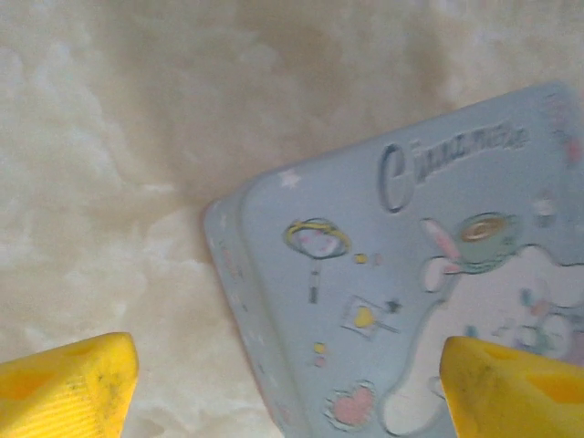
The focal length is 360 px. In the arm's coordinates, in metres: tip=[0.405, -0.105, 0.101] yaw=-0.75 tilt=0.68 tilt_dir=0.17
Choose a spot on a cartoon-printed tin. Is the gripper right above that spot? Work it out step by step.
Cartoon-printed tin: at (424, 233)
Where the gripper would land: (209, 304)
Gap right in the image ≈ 0.058 m
Gap up in the image ≈ 0.033 m
Image right, in the arm's axes = (cos(yaw), sin(yaw)) = (cos(-0.75), sin(-0.75)) = (0.732, -0.682)
Image up, in the arm's axes = (-sin(yaw), cos(yaw)) = (0.682, 0.732)
Move = gap right · image right + gap up · image up = 0.058 · (0.732, -0.682) + 0.033 · (0.682, 0.732) = (0.065, -0.015) m
New position = tip + move = (0.405, -0.105) + (0.065, -0.015) = (0.470, -0.120) m
Distance to move = √(0.065² + (-0.015)²) = 0.067 m
Lined up (within 0.02 m)? 0.067 ≥ 0.02, so no
